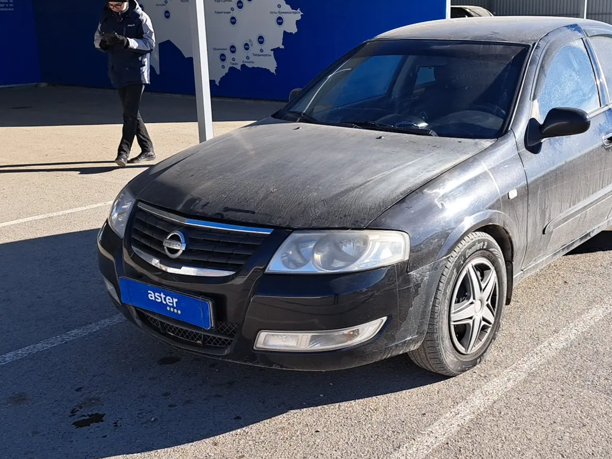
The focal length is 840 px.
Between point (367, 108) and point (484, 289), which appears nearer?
point (484, 289)

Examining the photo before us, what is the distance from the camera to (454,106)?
4468mm

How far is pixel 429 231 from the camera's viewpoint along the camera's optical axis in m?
3.55

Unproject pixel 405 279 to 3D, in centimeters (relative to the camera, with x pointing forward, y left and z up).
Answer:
(348, -42, -21)

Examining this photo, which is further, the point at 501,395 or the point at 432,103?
the point at 432,103

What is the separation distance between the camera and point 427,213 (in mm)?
3585

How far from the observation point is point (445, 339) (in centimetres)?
373

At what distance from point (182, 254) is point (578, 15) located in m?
20.1

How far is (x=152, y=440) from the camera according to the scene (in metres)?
3.53

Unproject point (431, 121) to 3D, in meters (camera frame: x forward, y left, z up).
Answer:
(4.44, -0.67, 0.58)

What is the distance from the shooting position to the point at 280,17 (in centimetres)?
1459

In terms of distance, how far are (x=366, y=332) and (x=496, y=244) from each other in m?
0.88

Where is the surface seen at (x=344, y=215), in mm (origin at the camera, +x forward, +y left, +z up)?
(3527, -163, 60)

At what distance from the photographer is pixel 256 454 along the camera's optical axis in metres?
3.37

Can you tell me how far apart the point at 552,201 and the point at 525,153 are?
1.15ft

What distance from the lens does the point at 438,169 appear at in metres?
3.84

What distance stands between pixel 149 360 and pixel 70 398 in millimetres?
487

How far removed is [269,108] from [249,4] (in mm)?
2111

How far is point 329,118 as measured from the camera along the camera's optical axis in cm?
482

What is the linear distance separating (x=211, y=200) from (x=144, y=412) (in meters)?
0.98

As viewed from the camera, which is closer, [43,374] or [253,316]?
[253,316]
